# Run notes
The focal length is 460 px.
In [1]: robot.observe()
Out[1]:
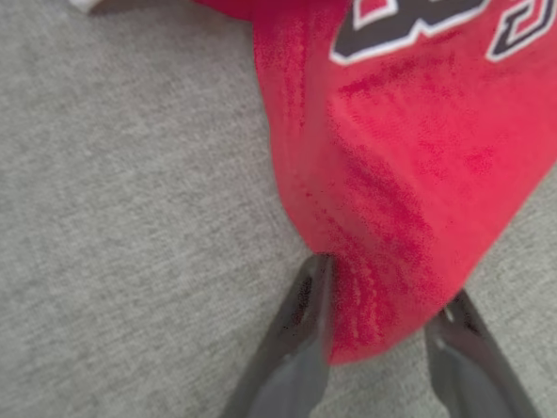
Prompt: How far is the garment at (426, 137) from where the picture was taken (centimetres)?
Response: Its depth is about 7.5 cm.

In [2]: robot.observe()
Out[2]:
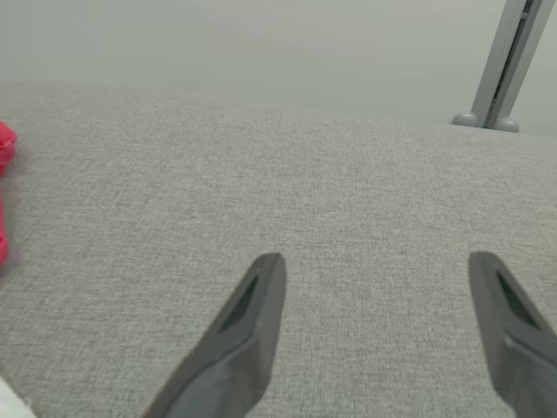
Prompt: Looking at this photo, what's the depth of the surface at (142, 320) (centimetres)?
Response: About 20.0 cm from the camera.

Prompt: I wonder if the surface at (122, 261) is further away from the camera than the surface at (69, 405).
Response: Yes

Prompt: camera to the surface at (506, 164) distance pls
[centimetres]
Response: That's 31.6 cm.

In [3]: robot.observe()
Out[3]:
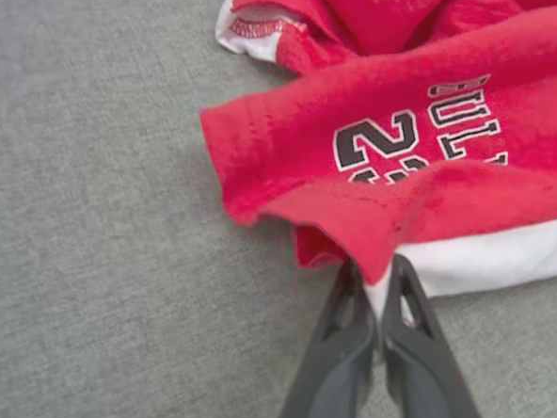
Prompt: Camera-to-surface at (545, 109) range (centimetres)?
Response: I'd say 16.2 cm.

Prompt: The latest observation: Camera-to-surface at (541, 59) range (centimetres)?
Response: Depth: 15.9 cm.

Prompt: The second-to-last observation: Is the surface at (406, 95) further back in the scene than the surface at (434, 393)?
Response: Yes

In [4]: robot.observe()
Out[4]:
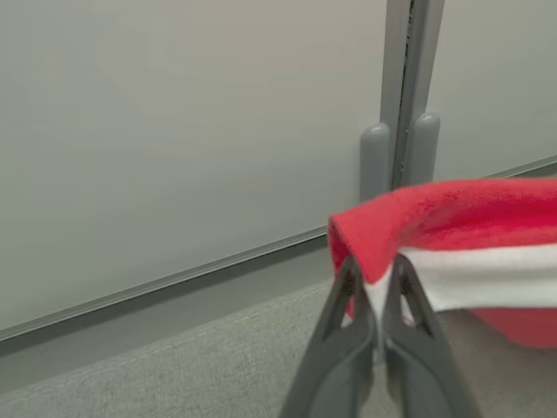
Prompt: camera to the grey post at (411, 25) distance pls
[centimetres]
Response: It's roughly 47.5 cm from the lens.

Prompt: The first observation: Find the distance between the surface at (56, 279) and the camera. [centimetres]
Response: It's 10.2 cm away.

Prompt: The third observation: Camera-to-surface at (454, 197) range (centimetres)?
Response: Roughly 14.1 cm from the viewpoint.

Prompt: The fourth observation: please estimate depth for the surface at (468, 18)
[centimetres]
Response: About 47.4 cm.

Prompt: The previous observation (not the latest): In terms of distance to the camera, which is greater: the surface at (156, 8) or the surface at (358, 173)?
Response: Looks like the surface at (156, 8).

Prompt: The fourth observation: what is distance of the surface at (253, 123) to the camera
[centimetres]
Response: Its depth is about 50.4 cm.

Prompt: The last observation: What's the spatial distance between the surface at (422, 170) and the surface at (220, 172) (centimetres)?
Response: Roughly 27.1 cm.

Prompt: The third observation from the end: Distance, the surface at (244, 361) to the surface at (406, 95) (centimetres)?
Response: I'd say 66.1 cm.

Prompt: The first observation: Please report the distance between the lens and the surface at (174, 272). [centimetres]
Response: It's about 10.4 cm away.

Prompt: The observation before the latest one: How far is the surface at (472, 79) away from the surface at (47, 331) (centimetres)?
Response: approx 15.3 cm

